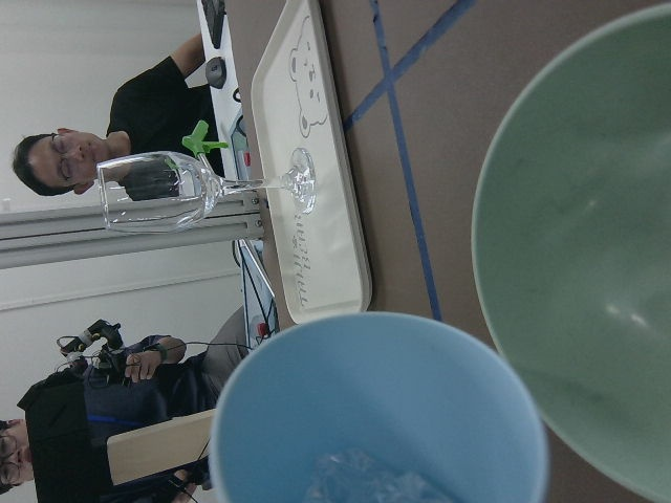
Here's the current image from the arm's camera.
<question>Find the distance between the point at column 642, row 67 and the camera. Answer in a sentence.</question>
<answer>The camera is 14.8cm from the point at column 642, row 67.</answer>
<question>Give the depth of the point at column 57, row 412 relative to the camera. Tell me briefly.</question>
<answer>Roughly 109.2cm from the viewpoint.</answer>
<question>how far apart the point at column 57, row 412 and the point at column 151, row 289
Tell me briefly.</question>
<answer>Somewhere around 139.5cm.</answer>
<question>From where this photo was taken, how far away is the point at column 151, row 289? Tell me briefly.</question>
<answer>Roughly 244.4cm.</answer>
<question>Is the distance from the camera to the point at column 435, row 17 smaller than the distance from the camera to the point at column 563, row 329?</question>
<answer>Nope</answer>
